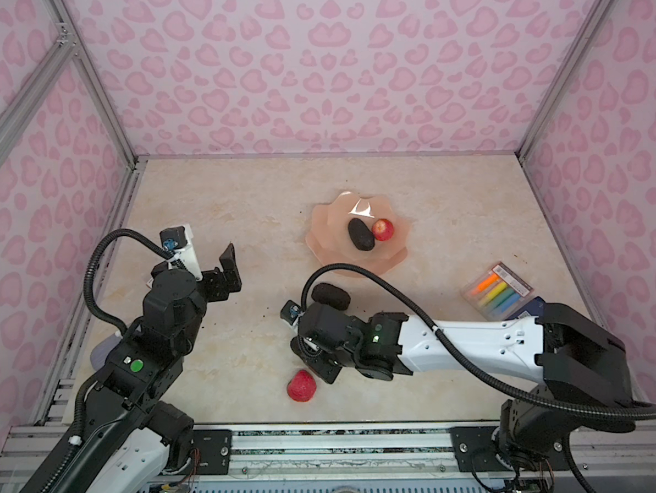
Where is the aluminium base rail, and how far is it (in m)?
(424, 453), 0.760 m
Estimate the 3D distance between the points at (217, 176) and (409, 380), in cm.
72.9
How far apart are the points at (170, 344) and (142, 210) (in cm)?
66.1
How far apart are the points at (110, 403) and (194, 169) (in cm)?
80.7
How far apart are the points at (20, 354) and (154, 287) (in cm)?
49.9
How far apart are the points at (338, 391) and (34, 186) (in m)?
0.76
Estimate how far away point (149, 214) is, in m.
1.12
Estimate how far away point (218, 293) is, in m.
0.67
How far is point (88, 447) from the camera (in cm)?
46.2
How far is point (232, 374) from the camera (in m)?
0.84
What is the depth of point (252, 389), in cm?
83.3
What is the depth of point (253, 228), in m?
1.08
